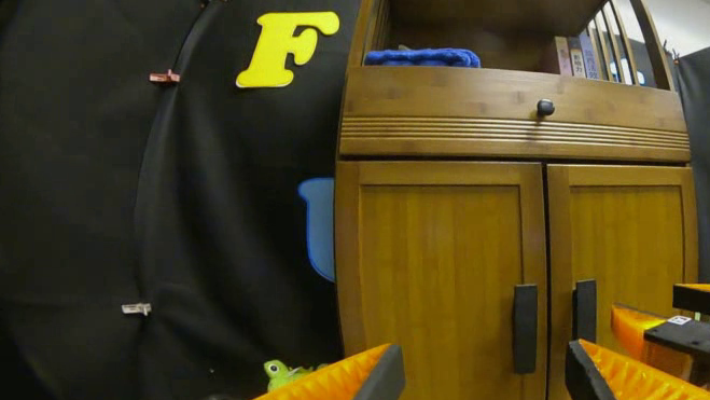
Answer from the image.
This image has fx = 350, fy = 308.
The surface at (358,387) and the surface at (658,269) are 52.9 cm apart.
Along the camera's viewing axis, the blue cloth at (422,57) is 52.5 cm out.
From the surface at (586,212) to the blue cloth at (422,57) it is 38.8 cm.
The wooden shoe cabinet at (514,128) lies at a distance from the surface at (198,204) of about 87.2 cm.
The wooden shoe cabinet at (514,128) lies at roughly 44.1 cm from the camera.
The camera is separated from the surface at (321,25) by 102.9 cm.
